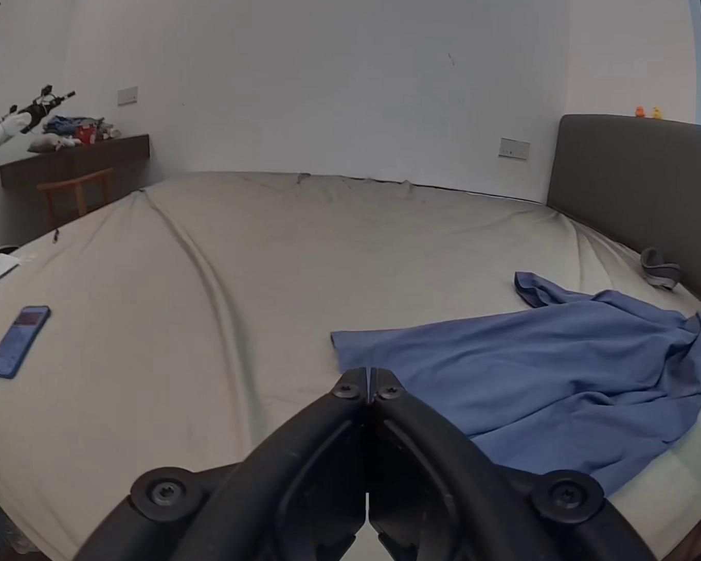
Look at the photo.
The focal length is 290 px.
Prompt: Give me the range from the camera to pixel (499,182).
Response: Around 132.9 cm

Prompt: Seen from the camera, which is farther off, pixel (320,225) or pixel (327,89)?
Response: Pixel (327,89)

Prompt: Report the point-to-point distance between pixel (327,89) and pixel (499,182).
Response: Around 98.8 cm

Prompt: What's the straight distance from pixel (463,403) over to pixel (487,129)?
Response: Around 138.0 cm

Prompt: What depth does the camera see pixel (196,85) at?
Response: Around 115.3 cm

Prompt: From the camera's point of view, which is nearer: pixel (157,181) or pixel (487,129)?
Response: Pixel (487,129)

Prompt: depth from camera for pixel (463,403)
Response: Around 28.5 cm

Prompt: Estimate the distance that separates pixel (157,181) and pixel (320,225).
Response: Around 131.7 cm

